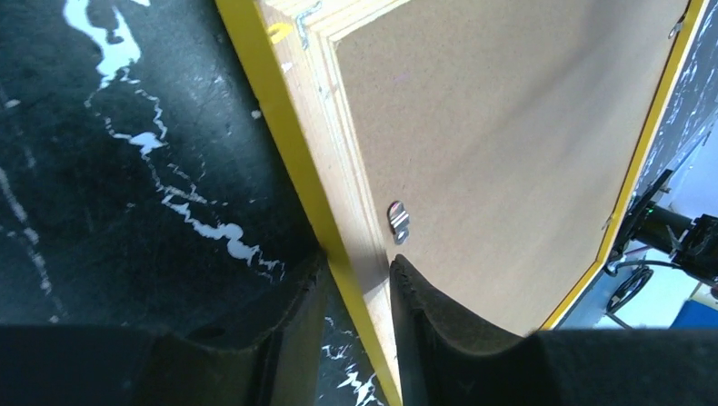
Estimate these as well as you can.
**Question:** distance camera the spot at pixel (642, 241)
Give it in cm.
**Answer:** 61.0 cm

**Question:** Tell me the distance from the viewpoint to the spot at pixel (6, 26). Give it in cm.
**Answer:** 6.8 cm

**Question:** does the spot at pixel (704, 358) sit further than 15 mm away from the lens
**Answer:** yes

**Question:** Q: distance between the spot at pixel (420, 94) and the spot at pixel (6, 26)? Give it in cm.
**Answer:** 10.5 cm

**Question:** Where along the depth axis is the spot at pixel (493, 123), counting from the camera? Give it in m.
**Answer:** 0.175 m

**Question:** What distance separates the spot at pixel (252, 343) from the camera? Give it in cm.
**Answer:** 6.3 cm

